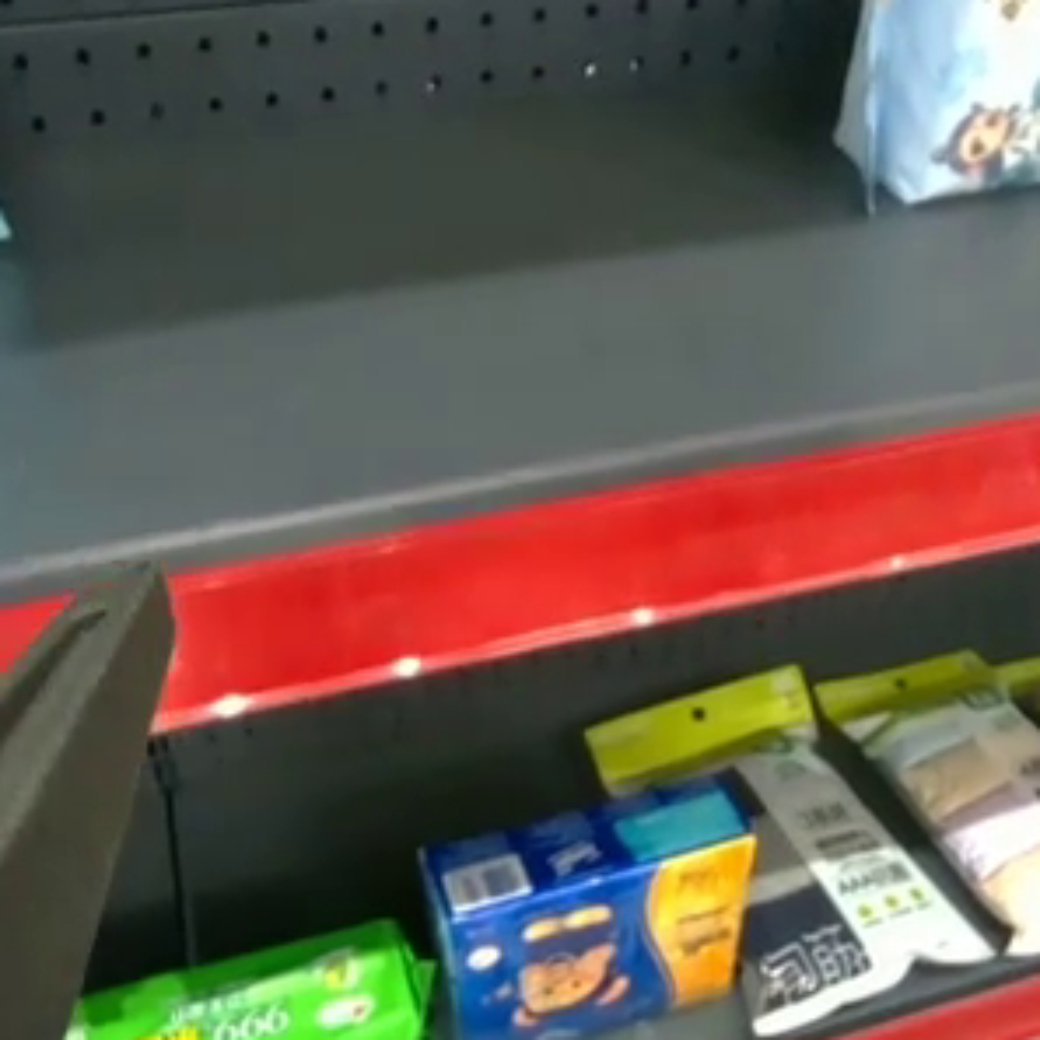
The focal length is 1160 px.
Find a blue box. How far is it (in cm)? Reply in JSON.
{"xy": [590, 898], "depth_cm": 55.1}
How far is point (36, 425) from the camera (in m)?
0.34
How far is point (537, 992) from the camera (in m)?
0.58
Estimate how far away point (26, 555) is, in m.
0.29
